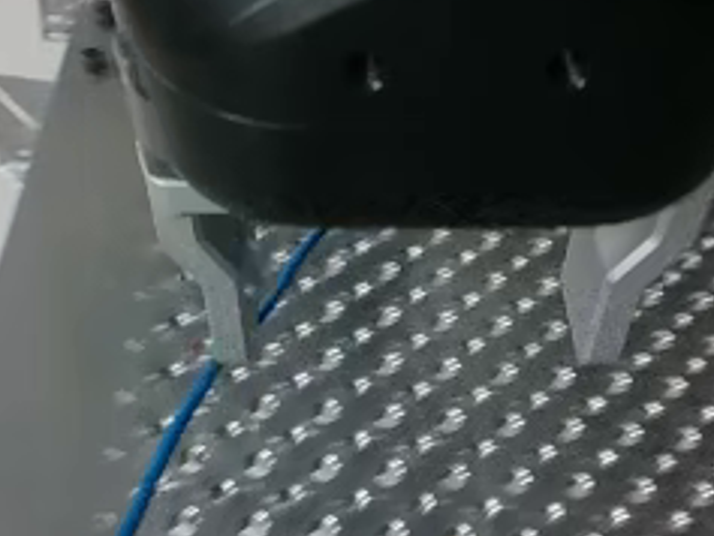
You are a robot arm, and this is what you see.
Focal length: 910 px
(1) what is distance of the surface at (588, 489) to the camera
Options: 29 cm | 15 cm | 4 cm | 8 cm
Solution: 29 cm
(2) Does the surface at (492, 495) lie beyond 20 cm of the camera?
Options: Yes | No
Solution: Yes
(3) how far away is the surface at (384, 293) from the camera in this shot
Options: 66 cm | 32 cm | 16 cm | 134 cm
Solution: 32 cm
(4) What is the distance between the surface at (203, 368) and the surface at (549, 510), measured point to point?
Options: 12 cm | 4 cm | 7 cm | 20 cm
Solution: 12 cm
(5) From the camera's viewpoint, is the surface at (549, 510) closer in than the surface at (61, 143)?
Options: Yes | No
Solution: Yes
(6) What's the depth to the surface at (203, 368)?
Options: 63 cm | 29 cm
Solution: 29 cm
